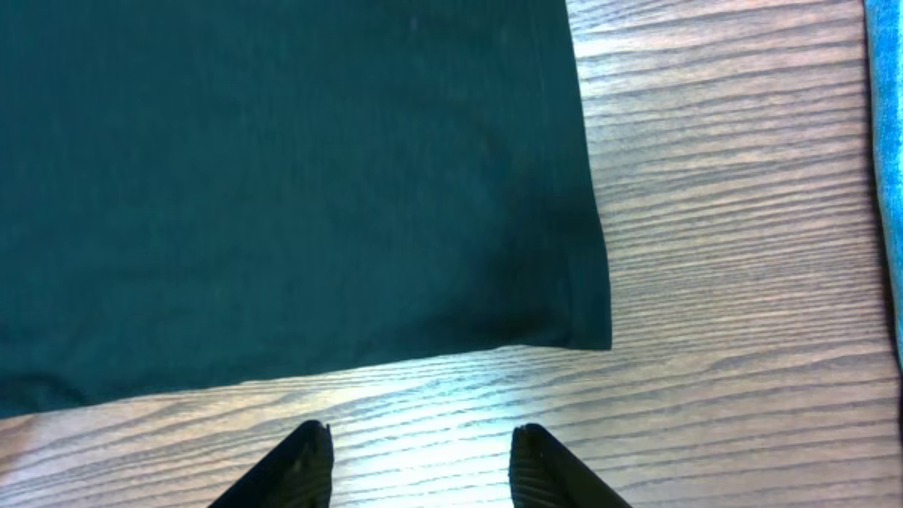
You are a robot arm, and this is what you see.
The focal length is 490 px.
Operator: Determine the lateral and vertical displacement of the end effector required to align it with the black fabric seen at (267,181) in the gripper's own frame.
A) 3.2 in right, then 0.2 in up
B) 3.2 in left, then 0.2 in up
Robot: B
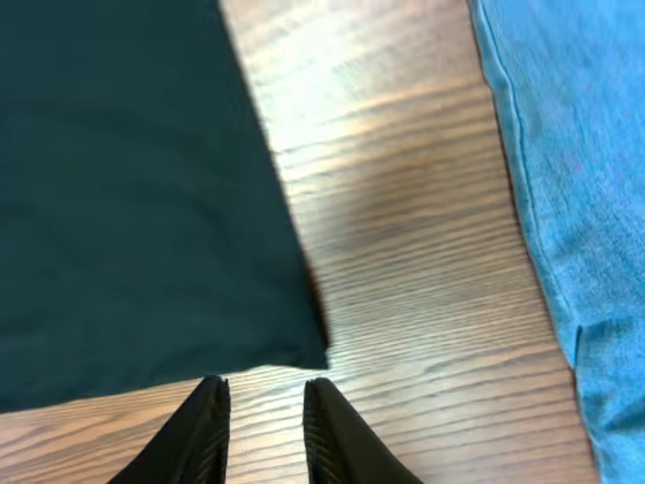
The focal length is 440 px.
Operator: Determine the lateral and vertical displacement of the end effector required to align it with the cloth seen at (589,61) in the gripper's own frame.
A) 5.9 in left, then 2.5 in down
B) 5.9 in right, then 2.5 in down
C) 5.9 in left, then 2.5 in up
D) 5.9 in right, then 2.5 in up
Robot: D
